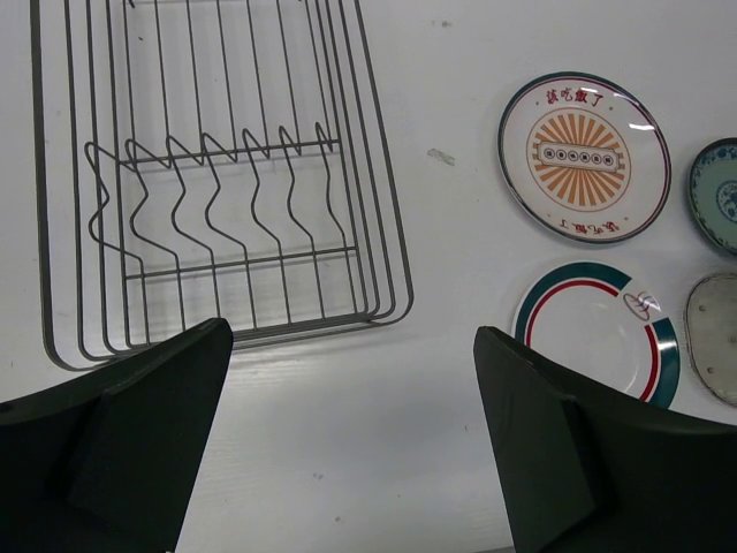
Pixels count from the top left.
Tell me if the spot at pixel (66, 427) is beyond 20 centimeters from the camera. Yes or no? no
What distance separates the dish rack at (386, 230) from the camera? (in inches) 17.8 inches
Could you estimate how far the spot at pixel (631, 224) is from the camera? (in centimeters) 48.9 centimeters
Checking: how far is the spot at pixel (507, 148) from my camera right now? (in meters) 0.491 meters
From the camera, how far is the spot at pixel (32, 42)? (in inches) 17.4 inches
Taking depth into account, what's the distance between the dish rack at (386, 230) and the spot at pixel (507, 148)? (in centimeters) 16.8 centimeters
